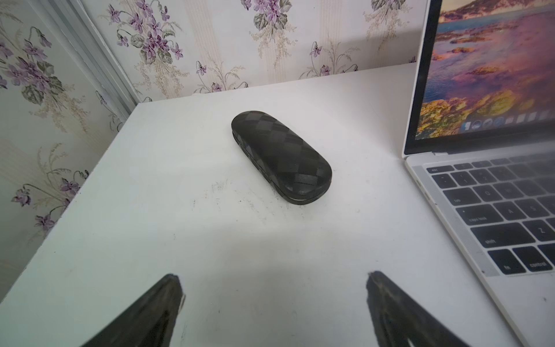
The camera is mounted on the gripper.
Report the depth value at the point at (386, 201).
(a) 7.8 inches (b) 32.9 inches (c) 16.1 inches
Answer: (a) 7.8 inches
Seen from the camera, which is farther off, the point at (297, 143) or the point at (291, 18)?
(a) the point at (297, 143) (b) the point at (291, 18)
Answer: (b) the point at (291, 18)
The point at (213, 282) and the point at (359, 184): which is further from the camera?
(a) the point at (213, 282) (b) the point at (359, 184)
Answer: (b) the point at (359, 184)
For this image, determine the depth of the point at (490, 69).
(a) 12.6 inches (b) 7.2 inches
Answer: (b) 7.2 inches
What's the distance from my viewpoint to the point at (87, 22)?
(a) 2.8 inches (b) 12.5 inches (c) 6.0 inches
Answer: (b) 12.5 inches
